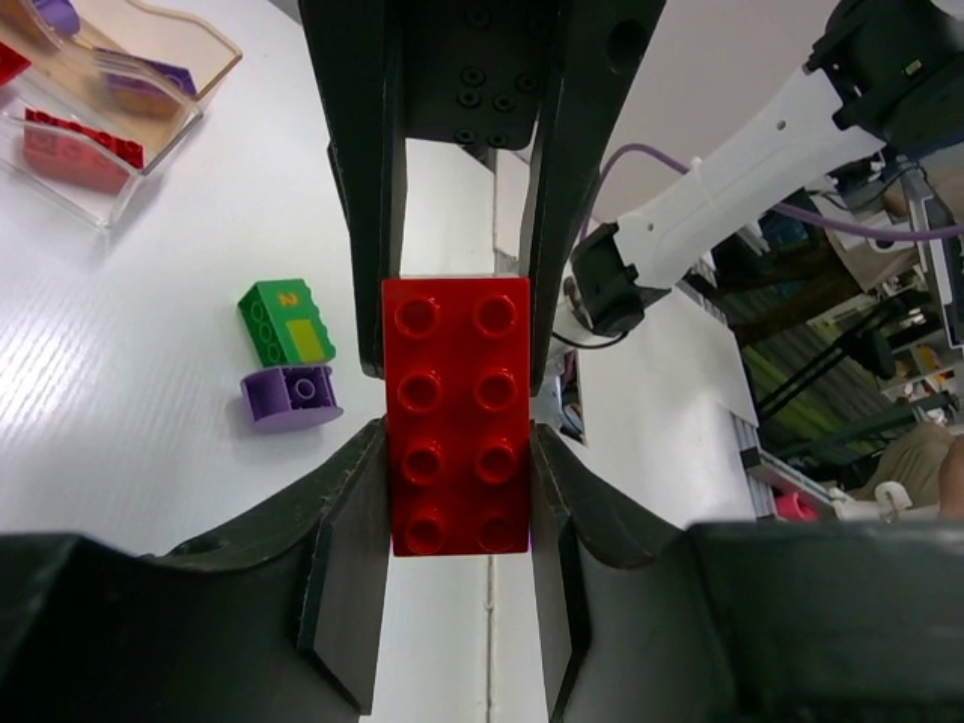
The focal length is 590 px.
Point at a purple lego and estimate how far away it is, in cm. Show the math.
Location: (289, 398)
Edge pixels: (249, 405), (332, 389)
Size in the image = sqrt((332 - 249)^2 + (405 - 389)^2) = 85 px
Real size: about 5.2 cm
Distance = focal length * real size / size in the image = 590 * 5.2 / 85 = 36.1 cm
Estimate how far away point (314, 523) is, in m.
0.084
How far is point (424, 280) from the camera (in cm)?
12.5
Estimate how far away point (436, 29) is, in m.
0.142
